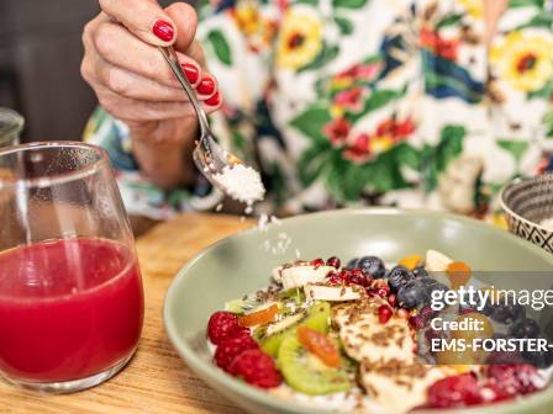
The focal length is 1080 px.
The photo places the metal spoon located at 206,142 at a depth of 620 mm.
The fruit bowl with yogurt located at 368,334 is at a depth of 524 mm.
The camera is separated from the spot at pixel 41,224 by 518 mm.
From the lens, the spot at pixel 337,365 is about 524 mm away.
Seen from the camera, the spot at pixel 480,175 lies at a depth of 819 mm.
The Euclidean distance from the metal spoon located at 206,142 to the spot at pixel 480,175 measures 270 mm.
In this image, the depth of the spot at pixel 188,77 is roughly 613 mm.
